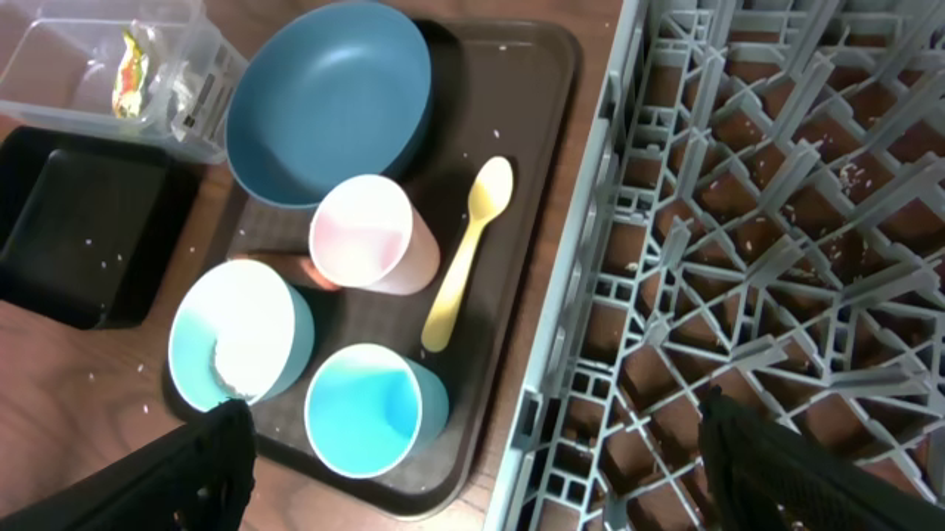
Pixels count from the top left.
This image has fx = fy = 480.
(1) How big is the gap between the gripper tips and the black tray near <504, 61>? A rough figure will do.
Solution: 39 cm
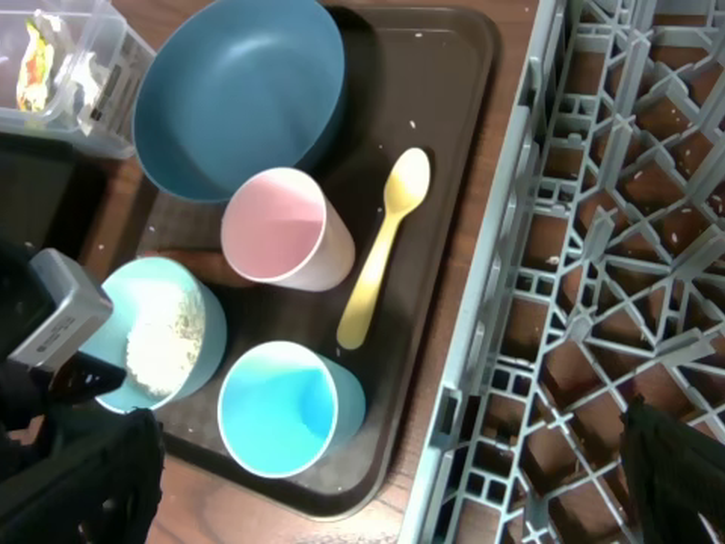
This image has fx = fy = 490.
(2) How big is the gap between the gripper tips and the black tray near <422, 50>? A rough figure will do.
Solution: 39 cm
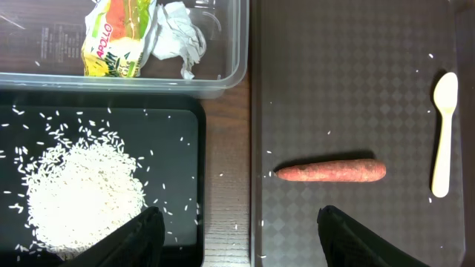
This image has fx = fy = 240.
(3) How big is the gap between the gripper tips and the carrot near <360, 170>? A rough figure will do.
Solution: 23 cm
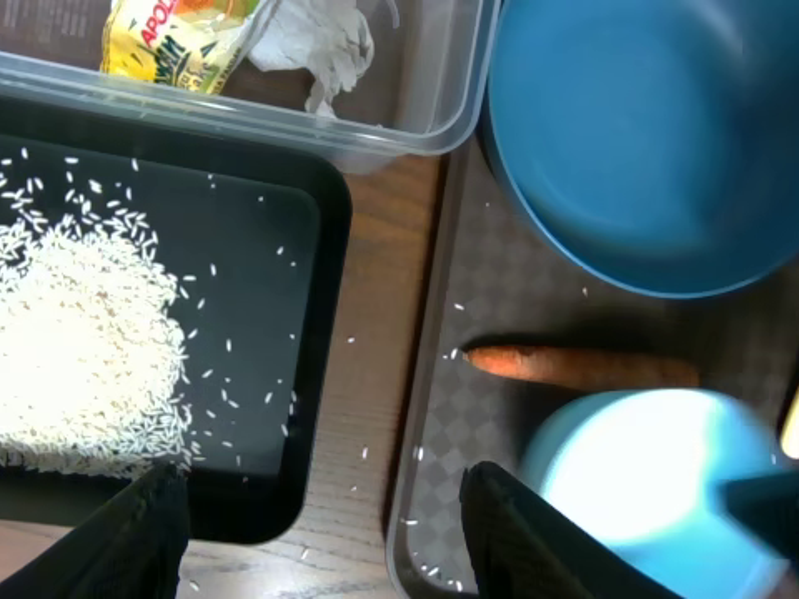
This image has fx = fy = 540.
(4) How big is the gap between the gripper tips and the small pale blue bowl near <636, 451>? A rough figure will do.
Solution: 25 cm
